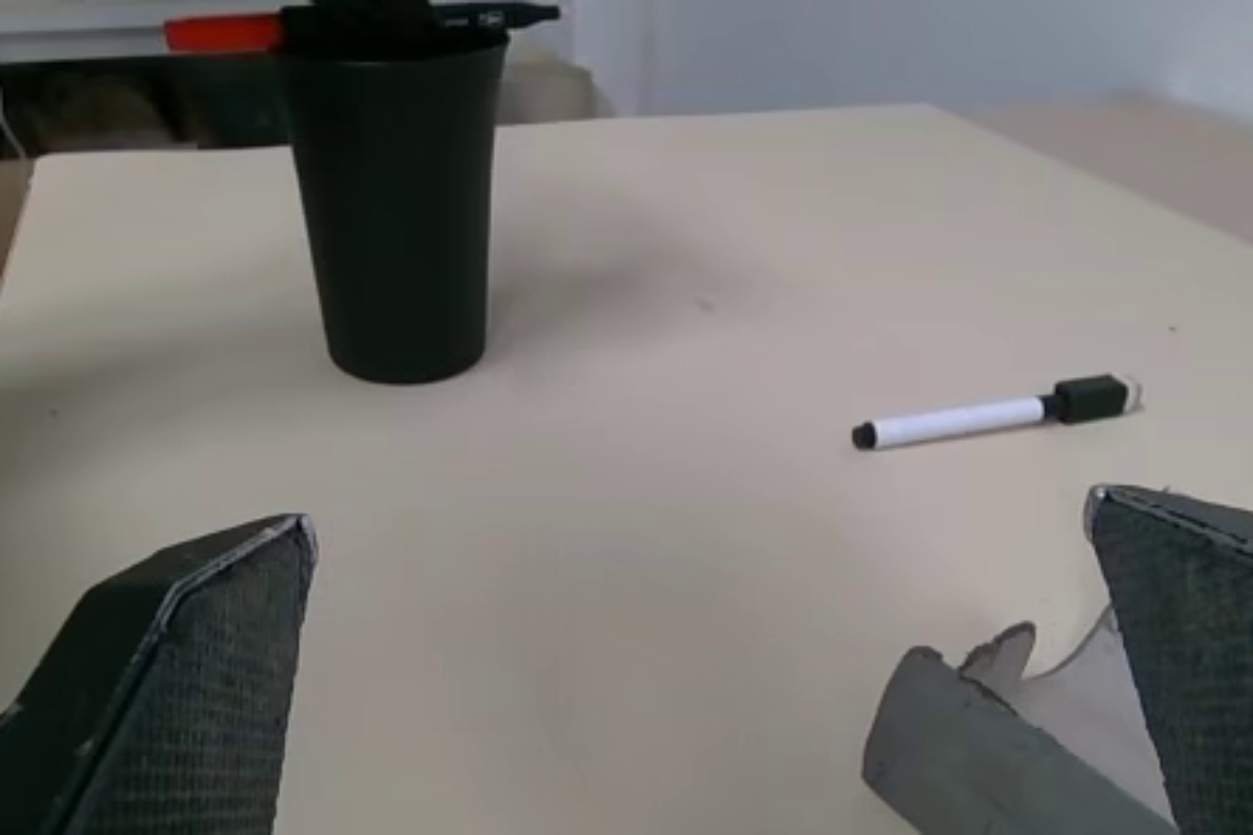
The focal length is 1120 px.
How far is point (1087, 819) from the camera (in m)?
0.197
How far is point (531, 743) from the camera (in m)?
0.249
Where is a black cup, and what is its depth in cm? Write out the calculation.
Pixel: (424, 286)
Opposite edges: (303, 207), (489, 207)
Size in pixels = 489 - 303 = 186 px
Actual size ≈ 6.0 cm
Distance from the camera = focal length × actual size / size in pixels = 1120 × 6.0 / 186 = 36.1 cm
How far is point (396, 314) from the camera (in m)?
0.375
